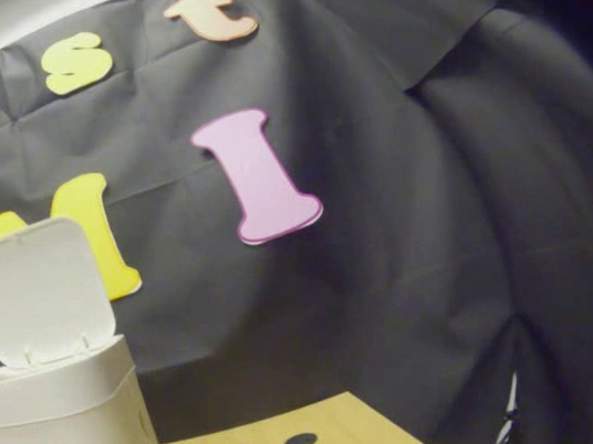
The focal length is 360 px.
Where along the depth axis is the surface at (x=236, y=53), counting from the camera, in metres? Around 0.756 metres.
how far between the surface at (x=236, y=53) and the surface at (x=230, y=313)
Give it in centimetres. Around 65.8 centimetres.
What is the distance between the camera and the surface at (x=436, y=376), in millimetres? Around 641 millimetres.
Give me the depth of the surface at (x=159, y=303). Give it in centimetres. Around 58.9 centimetres.
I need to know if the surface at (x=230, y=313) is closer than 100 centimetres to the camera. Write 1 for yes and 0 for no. 1
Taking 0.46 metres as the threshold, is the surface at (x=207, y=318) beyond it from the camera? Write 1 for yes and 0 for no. 1
